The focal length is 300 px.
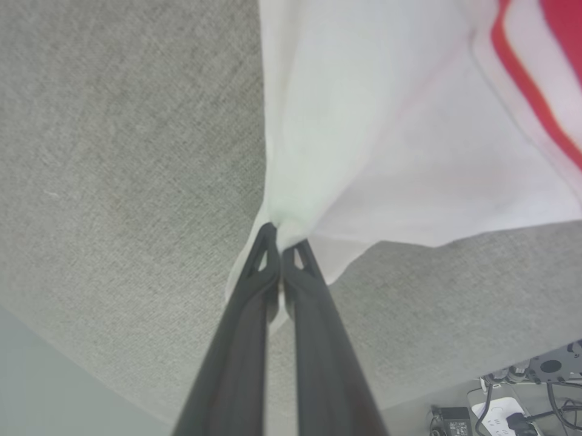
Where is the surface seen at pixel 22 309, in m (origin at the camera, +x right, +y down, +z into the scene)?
(-0.210, 0.072, 0.228)

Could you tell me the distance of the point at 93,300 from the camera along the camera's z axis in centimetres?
18.2

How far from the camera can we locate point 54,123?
0.404 feet

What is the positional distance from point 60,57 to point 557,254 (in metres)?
0.20

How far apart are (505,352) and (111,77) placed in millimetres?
203

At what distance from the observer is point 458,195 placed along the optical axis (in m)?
0.10

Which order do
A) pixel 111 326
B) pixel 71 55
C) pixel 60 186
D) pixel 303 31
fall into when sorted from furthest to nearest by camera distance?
pixel 111 326 → pixel 60 186 → pixel 71 55 → pixel 303 31

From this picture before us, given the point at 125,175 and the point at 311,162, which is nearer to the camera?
the point at 311,162

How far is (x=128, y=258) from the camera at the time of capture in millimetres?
153

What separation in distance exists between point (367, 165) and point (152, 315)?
147mm

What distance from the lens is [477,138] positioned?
93 mm

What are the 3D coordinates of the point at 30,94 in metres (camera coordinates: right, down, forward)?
(-0.110, -0.052, 0.120)

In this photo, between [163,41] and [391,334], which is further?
[391,334]

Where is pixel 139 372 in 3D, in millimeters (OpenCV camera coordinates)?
(-109, 111, 215)

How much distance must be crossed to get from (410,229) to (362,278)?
0.094 ft

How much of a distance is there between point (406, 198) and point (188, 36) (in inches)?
3.59

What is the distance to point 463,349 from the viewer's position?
138 mm

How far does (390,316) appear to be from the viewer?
134 mm

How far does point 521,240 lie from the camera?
10.3cm

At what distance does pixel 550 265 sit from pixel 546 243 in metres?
0.01

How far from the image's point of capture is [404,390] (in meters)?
0.17

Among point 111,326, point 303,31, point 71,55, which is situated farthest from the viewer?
point 111,326
